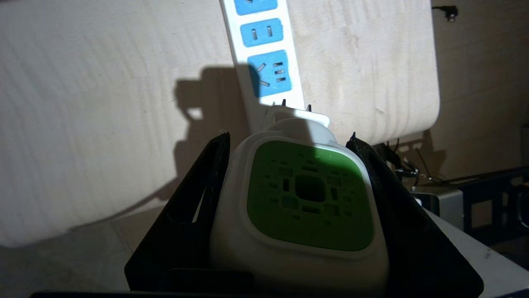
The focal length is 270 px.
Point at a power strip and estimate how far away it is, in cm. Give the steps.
Pixel: (256, 18)
Endpoints: (235, 66), (295, 53)
Size in the image = √((295 - 235)² + (66 - 53)²) = 61 px
Actual size ≈ 5.1 cm
Depth = focal length · actual size / size in the image = 270 · 5.1 / 61 = 22.6 cm
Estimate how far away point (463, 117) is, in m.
1.02
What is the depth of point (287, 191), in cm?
8.2
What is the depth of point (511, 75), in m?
0.99
